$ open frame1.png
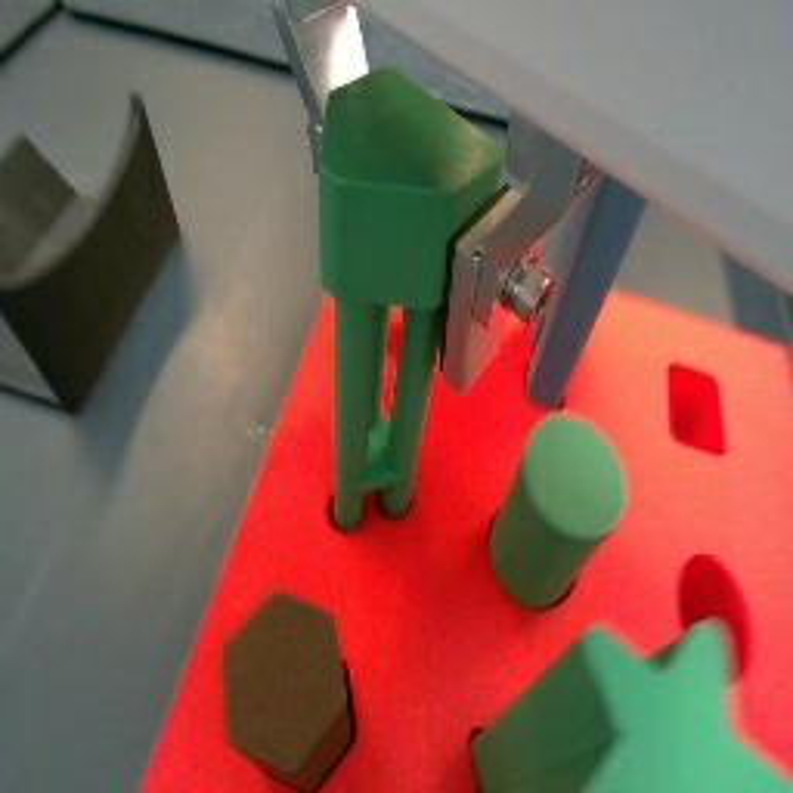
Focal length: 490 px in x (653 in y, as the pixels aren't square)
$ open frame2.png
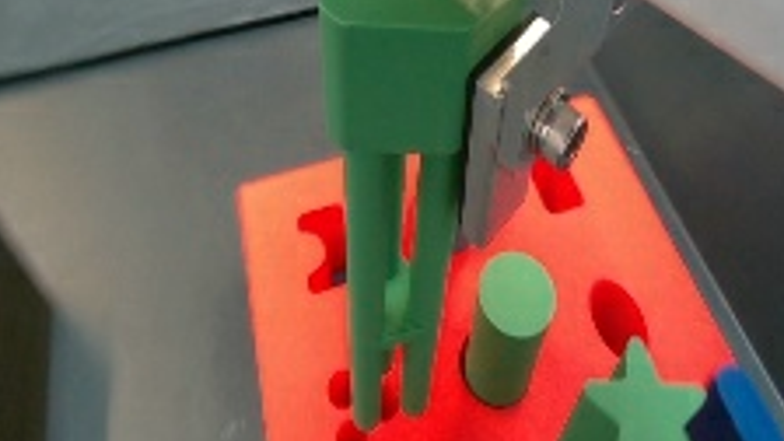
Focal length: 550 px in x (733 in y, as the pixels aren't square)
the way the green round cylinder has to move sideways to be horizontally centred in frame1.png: left.
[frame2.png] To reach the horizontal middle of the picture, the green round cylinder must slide left.
